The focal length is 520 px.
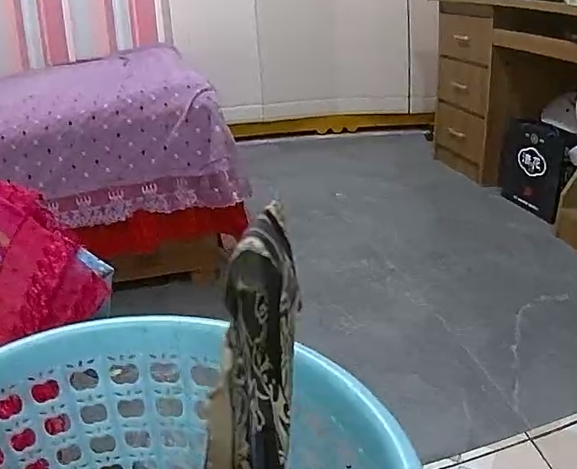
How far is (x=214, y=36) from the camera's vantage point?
2.303 m

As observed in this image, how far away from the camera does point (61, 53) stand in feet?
8.737

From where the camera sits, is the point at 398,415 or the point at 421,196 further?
the point at 421,196

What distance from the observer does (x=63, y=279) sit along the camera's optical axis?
1.654ft

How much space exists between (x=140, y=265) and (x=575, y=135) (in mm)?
1430

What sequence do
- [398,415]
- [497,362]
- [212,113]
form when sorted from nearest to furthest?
[398,415], [497,362], [212,113]

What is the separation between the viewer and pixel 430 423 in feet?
2.765

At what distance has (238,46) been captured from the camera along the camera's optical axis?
235.2 centimetres

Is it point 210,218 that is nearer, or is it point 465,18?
point 210,218

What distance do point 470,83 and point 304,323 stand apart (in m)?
1.286

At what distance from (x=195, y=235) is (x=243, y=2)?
1.559 m

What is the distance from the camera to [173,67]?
4.741 ft

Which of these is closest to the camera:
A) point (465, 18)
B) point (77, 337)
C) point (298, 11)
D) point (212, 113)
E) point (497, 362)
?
point (77, 337)

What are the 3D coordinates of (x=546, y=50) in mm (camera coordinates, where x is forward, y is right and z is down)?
(1426, 814, -599)

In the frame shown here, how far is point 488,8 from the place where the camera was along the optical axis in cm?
166.3

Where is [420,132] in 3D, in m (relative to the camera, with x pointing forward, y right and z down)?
(2.654, 0.698, -0.544)

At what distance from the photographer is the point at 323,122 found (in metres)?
2.606

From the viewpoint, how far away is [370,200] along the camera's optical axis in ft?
5.865

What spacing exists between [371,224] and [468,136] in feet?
2.250

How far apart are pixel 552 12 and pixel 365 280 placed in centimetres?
105.3

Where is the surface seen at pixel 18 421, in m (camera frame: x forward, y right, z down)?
(0.242, -0.147, 0.099)

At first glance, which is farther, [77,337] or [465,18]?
[465,18]

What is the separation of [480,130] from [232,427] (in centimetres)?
198.5
